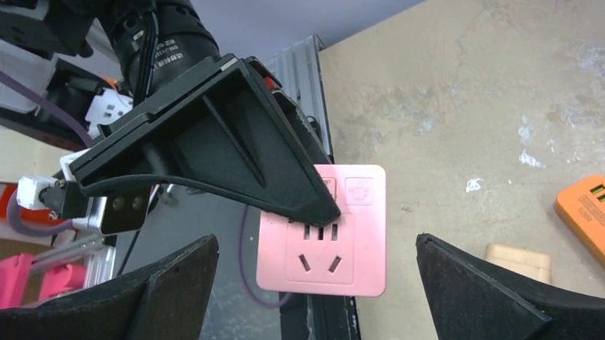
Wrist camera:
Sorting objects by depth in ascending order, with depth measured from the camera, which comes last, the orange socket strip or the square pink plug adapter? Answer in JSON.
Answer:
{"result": "the orange socket strip"}
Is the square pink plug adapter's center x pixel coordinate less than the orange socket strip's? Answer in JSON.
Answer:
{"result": "yes"}
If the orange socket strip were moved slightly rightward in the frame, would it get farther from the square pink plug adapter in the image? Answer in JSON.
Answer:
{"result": "yes"}
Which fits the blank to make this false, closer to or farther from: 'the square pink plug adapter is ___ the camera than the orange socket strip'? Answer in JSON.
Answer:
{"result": "farther from"}
